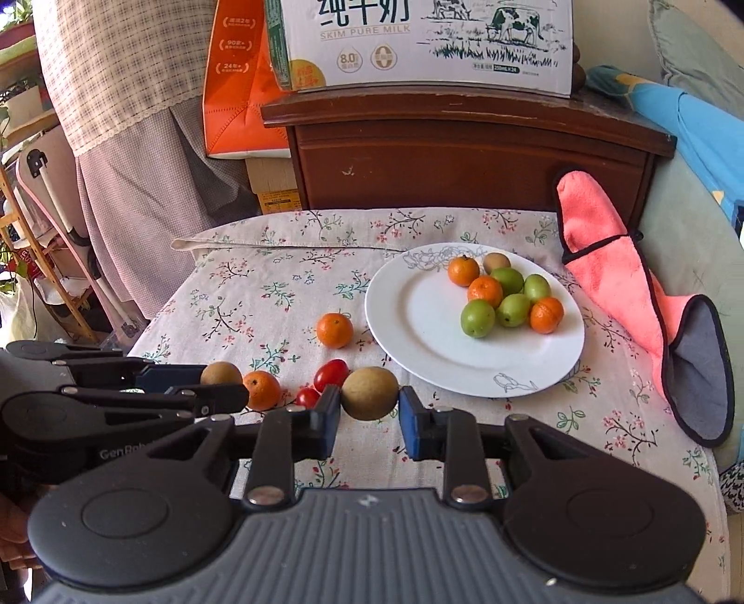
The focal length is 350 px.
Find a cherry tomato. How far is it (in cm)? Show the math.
Position in the image: (334, 372)
Edges: (313, 384), (348, 367)
Apparent size = √((348 - 313)² + (384 - 367)²) = 39 px
True size ≈ 2.9 cm
Distance from the camera = focal length × true size / apparent size = 350 × 2.9 / 39 = 26.0 cm
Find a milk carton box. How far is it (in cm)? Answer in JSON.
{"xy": [321, 42], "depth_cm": 32.0}
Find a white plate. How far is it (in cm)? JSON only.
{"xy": [414, 305], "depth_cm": 31.8}
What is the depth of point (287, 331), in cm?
31.5
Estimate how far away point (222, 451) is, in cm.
7.4
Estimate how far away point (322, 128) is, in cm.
35.8
